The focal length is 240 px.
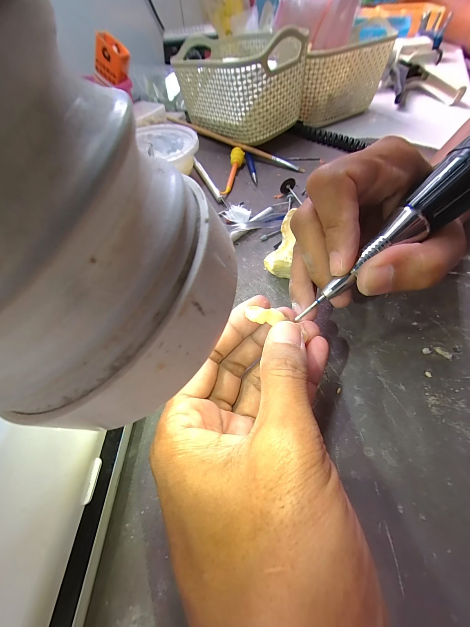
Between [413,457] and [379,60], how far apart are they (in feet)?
1.567

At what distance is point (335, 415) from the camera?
0.142 metres

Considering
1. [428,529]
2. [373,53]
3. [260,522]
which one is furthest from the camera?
[373,53]

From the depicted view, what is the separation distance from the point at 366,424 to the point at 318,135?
36.2 centimetres

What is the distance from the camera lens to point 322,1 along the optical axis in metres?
0.323

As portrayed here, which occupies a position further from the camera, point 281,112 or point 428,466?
point 281,112

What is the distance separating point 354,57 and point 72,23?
0.751 metres

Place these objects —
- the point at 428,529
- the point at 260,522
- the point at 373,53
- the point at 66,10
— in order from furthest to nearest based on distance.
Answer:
the point at 66,10
the point at 373,53
the point at 428,529
the point at 260,522

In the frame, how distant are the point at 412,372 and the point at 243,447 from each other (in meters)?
0.130

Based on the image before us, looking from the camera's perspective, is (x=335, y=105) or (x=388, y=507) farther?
(x=335, y=105)

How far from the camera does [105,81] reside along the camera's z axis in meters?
0.355

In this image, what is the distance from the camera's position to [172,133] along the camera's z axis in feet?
0.959

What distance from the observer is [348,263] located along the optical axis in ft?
0.371

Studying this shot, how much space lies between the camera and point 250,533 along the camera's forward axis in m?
0.061

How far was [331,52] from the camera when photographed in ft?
0.973

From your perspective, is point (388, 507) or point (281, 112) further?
point (281, 112)

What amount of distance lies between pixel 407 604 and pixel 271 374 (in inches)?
4.35

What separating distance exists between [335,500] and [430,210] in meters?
0.121

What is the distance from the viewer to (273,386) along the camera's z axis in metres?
0.092

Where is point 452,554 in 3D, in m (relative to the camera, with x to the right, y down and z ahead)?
(0.095, 0.106, 0.107)

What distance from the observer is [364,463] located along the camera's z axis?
0.128 m

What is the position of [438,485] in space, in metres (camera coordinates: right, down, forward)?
(0.101, 0.085, 0.121)

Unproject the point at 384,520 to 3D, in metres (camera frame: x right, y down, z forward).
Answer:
(0.070, 0.097, 0.114)
